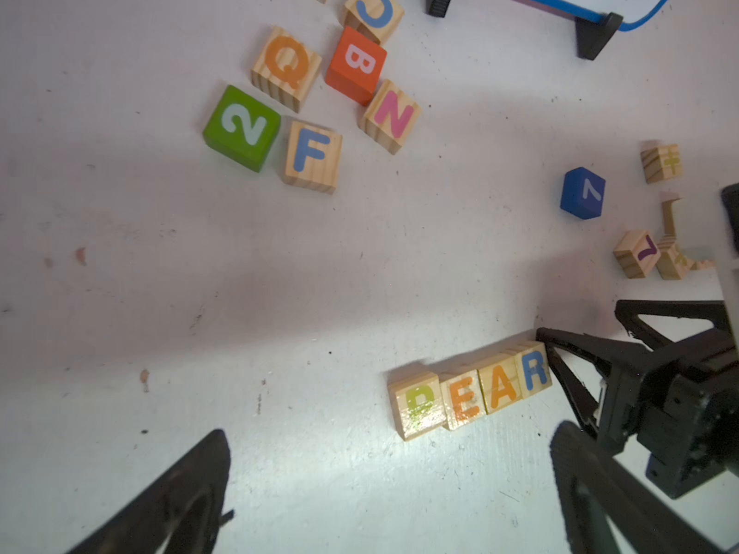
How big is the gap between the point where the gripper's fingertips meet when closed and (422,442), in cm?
12.5

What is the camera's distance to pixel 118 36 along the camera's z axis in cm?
16.3

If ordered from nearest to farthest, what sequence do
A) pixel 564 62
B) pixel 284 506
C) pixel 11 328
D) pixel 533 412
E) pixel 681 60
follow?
pixel 11 328 → pixel 284 506 → pixel 533 412 → pixel 564 62 → pixel 681 60

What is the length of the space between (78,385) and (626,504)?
0.692ft

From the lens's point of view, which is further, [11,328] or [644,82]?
[644,82]

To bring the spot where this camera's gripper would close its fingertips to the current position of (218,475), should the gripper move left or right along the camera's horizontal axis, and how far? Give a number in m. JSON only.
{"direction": "left", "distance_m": 0.047}

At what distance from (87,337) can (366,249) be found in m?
0.148

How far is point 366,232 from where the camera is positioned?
199mm

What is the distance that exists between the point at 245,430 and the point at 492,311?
0.175 m

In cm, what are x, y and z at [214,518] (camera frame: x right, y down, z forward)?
(-4.3, 6.3, 9.0)

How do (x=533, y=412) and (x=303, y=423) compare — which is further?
(x=533, y=412)

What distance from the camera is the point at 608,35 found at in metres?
0.248

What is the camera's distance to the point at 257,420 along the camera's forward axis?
0.574ft

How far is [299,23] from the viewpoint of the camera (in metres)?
0.192

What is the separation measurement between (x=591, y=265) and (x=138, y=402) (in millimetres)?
327

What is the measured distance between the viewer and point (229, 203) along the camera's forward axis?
175 mm

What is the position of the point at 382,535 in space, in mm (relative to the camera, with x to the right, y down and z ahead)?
(8, 149, 193)

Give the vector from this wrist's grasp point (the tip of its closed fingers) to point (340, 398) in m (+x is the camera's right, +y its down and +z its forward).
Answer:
(-0.020, 0.019, 0.093)

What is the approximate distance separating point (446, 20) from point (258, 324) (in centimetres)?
24.1

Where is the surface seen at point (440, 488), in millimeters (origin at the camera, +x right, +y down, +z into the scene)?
(48, 131, 207)

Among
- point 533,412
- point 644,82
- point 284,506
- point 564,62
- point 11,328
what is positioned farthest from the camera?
point 644,82

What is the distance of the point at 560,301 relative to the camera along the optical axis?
24.7cm

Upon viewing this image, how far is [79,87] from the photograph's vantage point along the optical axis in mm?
157

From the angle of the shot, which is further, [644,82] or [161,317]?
[644,82]

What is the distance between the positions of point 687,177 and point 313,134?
15.07 inches

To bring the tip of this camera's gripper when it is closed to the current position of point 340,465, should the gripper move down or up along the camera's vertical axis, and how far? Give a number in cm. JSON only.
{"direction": "down", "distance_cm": 5.6}

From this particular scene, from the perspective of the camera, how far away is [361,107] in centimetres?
20.2
